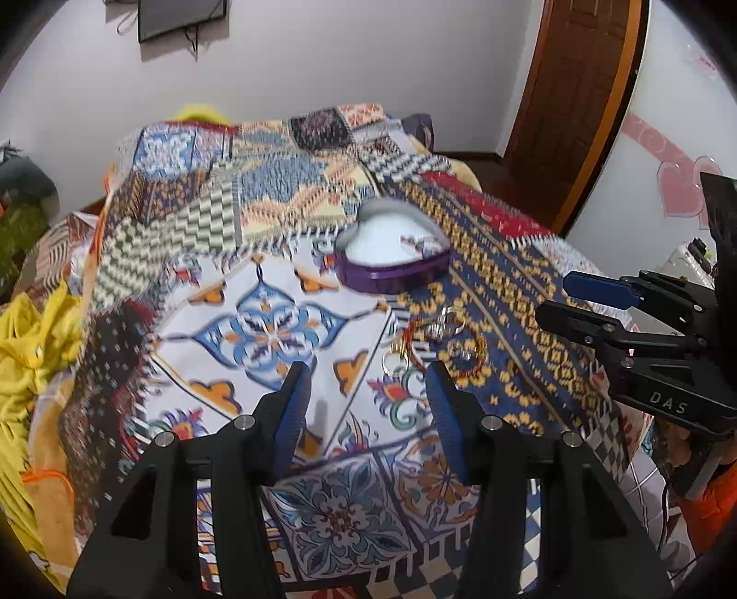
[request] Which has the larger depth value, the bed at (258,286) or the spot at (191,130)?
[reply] The spot at (191,130)
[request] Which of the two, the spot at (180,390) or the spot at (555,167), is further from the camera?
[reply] The spot at (555,167)
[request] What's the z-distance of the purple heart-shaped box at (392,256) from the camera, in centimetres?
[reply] 23.5 centimeters
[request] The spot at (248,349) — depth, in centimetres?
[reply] 18.3 centimeters
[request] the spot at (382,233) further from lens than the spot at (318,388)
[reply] Yes
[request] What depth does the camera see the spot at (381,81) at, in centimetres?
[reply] 119.1 centimeters
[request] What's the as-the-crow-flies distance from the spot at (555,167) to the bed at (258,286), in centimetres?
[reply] 197.7 centimeters
